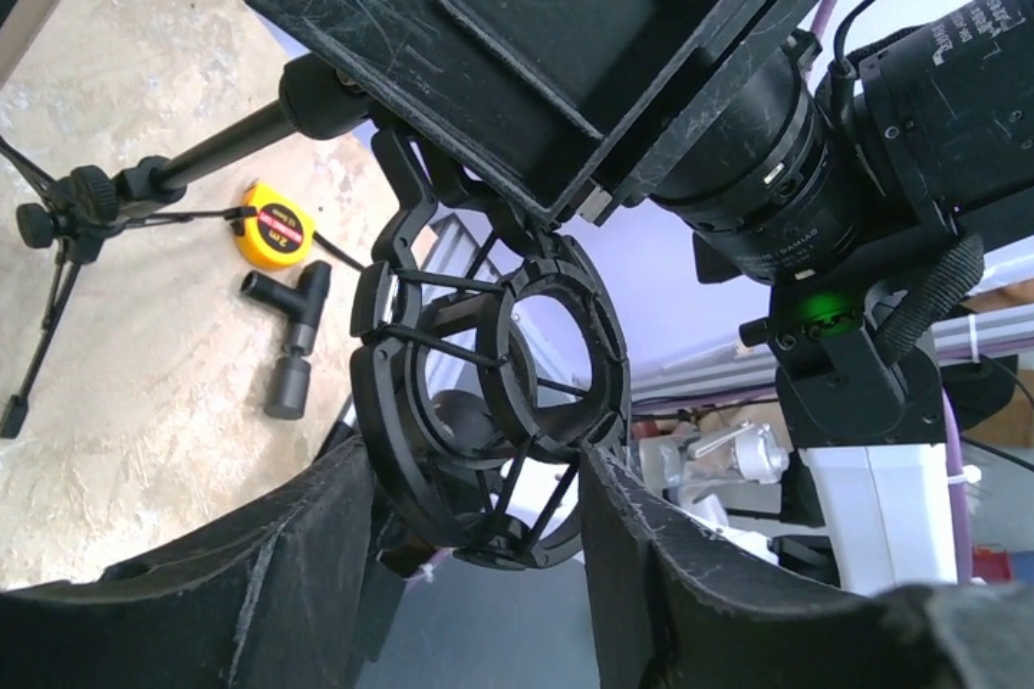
[request] Checking: how far is the tripod from my camera right now?
[reply] 15.0 cm
[request] Judging by the image, how wide do you think the tape measure is?
[reply] 4.8 cm
[request] How far off is the tripod at <312, 92> from the tape measure at <275, 236>?
[reply] 34.0 cm
[request] camera to the tape measure distance pls
[reply] 46.4 cm
